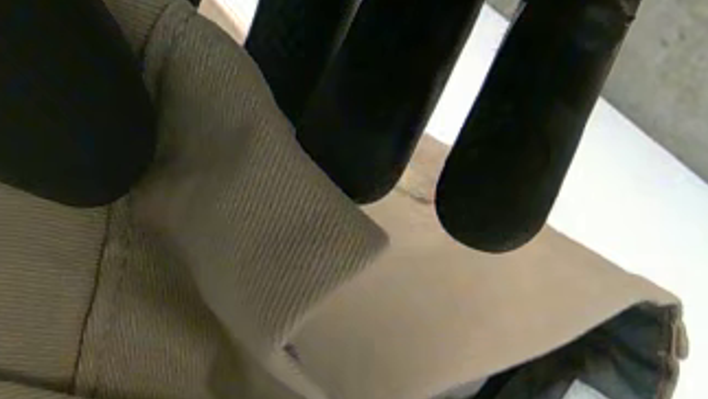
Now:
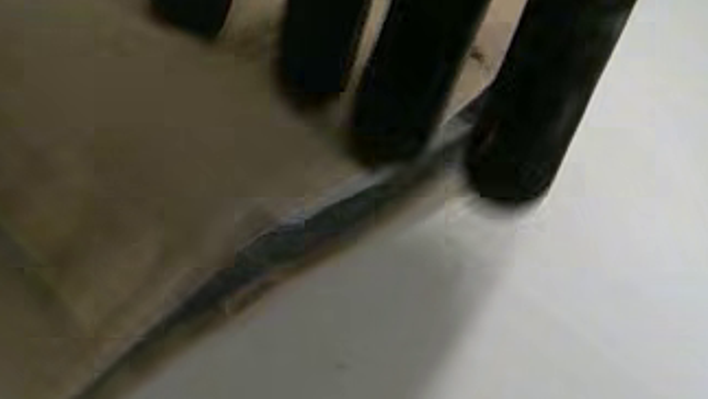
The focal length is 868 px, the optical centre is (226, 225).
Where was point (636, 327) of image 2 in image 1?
out of view
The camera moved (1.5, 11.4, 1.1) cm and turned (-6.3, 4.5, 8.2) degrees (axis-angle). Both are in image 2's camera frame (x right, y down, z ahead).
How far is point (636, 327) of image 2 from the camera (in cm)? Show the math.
Match in image 1: out of view, so can't triangulate
Estimated depth ≈ 18.6 cm
